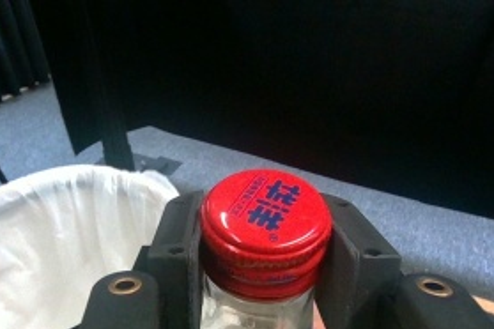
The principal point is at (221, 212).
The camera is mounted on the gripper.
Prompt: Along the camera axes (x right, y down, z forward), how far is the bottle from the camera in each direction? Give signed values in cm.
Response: 0.5, 1.6, 8.7

